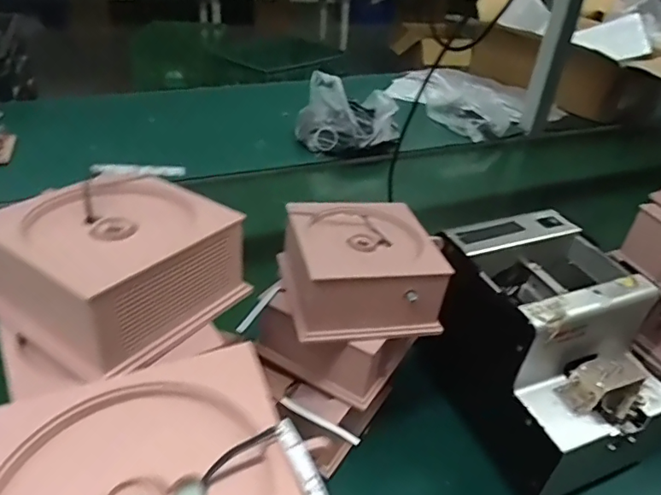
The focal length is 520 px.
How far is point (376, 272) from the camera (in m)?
0.381
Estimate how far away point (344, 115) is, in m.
0.914
